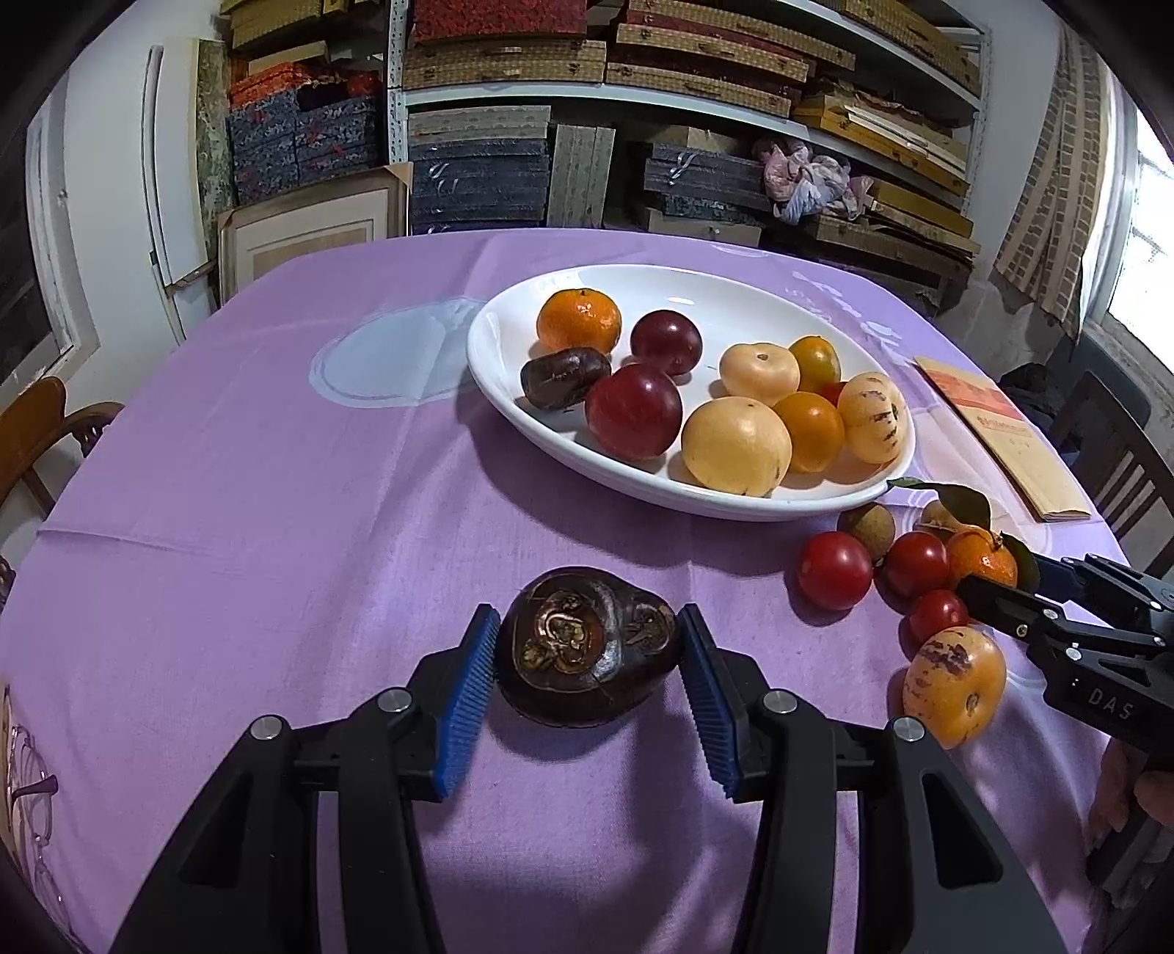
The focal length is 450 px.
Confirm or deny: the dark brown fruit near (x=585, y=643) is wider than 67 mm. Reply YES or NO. NO
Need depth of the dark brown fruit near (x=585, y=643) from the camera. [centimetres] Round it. Roughly 10 cm.
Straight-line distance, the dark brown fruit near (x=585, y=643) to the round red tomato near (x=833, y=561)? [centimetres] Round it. It's about 10 cm.
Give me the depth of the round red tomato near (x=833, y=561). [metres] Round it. 0.15 m.
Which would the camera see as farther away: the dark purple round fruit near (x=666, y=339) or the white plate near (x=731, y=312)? That's the white plate.
